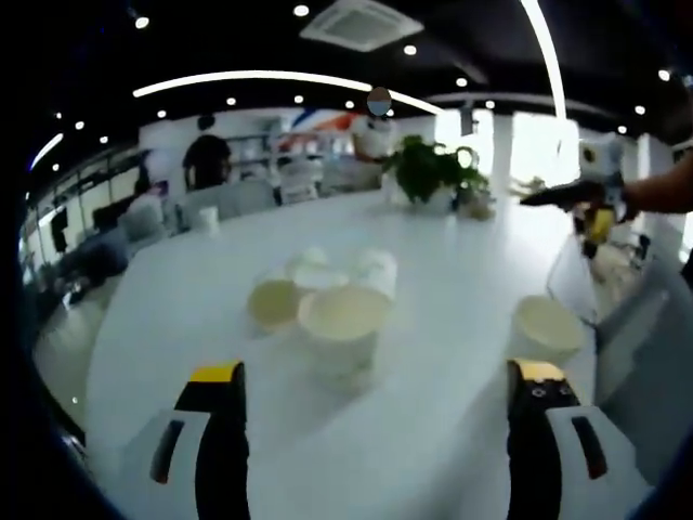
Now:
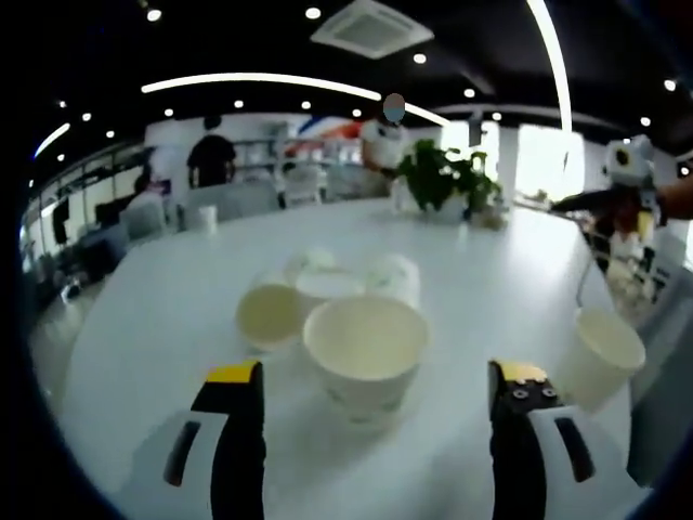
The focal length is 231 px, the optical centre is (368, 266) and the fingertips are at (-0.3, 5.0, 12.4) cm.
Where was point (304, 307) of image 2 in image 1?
[299, 297]
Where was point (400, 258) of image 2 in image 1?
[380, 253]
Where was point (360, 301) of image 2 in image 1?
[342, 291]
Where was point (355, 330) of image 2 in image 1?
[336, 313]
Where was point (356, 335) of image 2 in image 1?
[337, 316]
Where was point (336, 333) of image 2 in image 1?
[322, 317]
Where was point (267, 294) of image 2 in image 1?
[271, 287]
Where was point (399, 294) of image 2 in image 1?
[376, 284]
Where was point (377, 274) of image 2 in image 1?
[358, 268]
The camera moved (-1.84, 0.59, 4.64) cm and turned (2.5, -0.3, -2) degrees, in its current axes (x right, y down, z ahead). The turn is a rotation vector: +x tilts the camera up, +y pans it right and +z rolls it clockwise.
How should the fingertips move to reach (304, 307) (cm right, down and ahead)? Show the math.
In image 1: (299, 297)
Lens distortion: small
Without the rotation = (299, 297) rotated by (-2.5, 0.3, 2) degrees = (299, 305)
Shift in x = 299 - 304 = -5 px, too small to triangulate
Depth by eye ≈ 17.7 cm
Right of the camera ≈ -5.1 cm
Down from the camera ≈ 3.2 cm
Offset = (right, down, depth) - fingertips = (-5.1, 3.2, 17.7) - (-0.3, 5.0, 12.4) = (-4.8, -1.8, 5.3) cm
Would the fingertips close on that exact spot? no
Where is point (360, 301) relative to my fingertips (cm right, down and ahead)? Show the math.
In image 1: (342, 291)
Lens distortion: small
Without the rotation = (342, 291) rotated by (-2.5, 0.3, 2) degrees = (342, 300)
Shift in x = 342 - 360 = -18 px
Pixels from centre = 342 - 368 = -26 px
Depth = (focal length · move right - pixels from centre · move ahead) / shift = (231 · (-1.84) - (-26) · 4.64) / (-18) = (-425.04 - (-120.64)) / (-18) = -304.4 / (-18) = 16.9 cm
Right of the camera = (x - centre x) · depth / focal length = (360 - 368) · 16.9 / 231 = -0.6 cm
Down from the camera = (y - centre y) · depth / focal length = (301 - 266) · 16.9 / 231 = 2.6 cm
Offset = (right, down, depth) - fingertips = (-0.6, 2.6, 16.9) - (-0.3, 5.0, 12.4) = (-0.3, -2.4, 4.5) cm
Would the fingertips close on that exact spot? no
